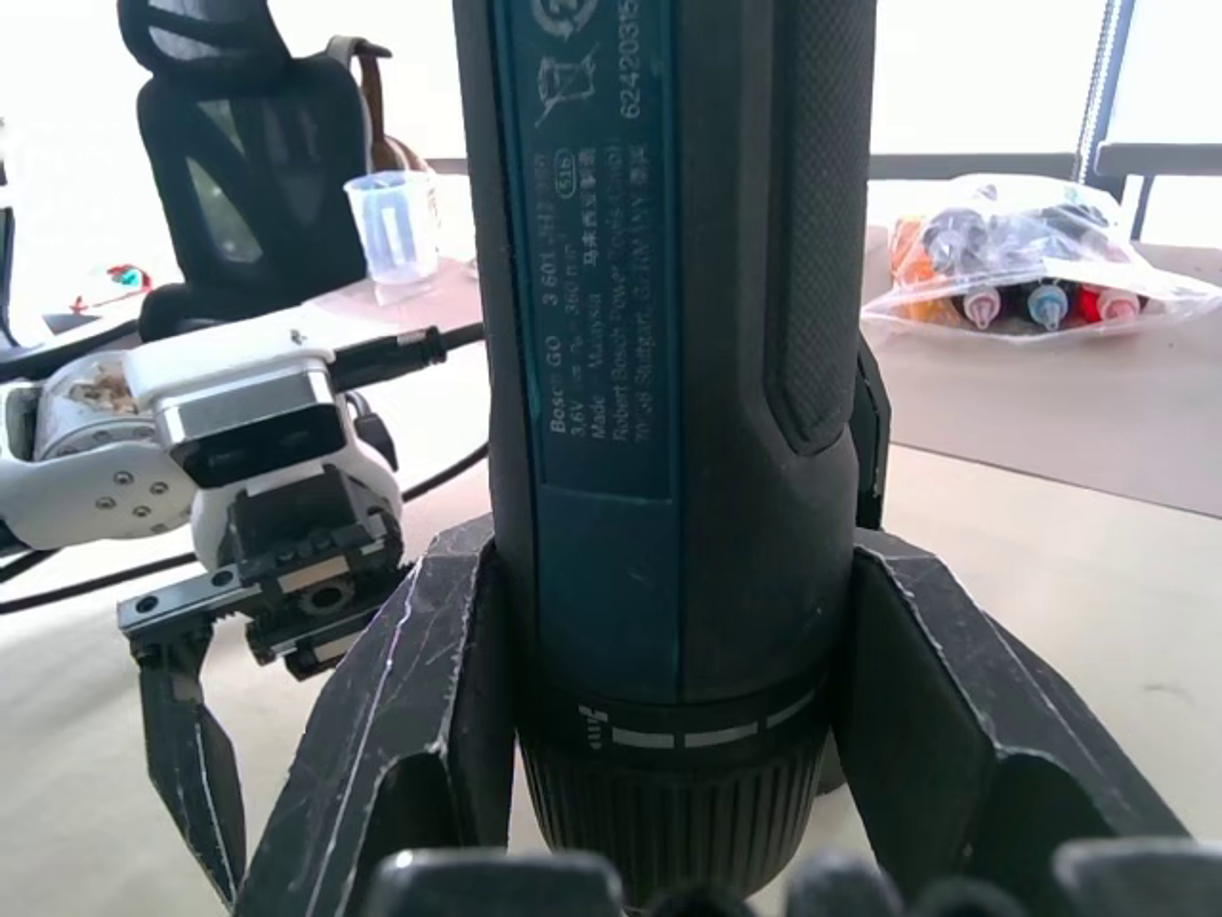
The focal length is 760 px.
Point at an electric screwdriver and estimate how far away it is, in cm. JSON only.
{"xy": [669, 151], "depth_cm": 5.7}
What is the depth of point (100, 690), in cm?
29.3
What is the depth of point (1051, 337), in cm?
46.6
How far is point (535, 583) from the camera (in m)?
0.073
